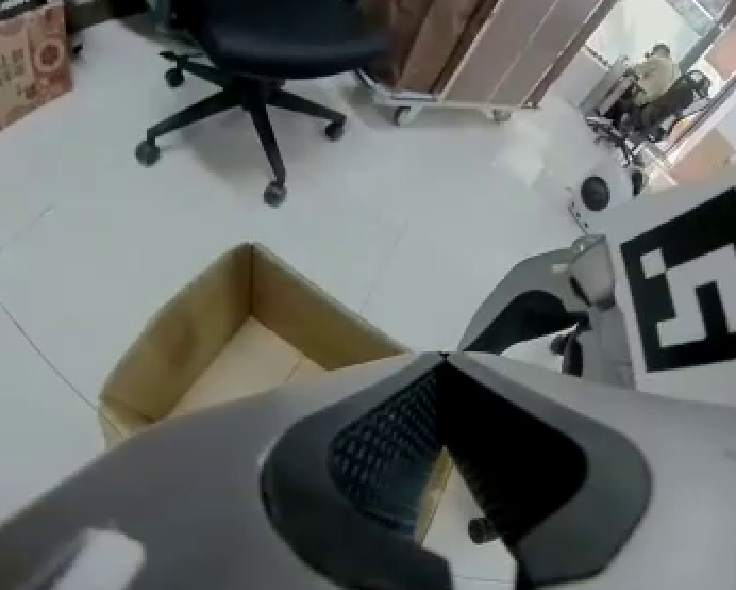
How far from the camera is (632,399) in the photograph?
0.204 ft

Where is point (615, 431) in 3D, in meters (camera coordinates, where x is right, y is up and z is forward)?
(0.049, -0.032, 0.055)

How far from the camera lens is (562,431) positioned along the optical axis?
0.199 ft

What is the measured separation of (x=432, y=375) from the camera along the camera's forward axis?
10.4cm

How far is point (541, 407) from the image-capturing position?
2.75 inches

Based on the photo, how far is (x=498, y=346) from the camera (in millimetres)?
216

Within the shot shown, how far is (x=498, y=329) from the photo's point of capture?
8.20 inches

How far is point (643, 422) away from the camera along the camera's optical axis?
5.4 cm

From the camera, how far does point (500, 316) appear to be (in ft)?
0.665

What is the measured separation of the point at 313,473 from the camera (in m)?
0.063

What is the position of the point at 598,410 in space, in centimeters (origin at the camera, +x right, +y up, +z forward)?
(4.9, -2.9, 6.2)

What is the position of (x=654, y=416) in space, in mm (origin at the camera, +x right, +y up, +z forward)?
(59, -31, 54)
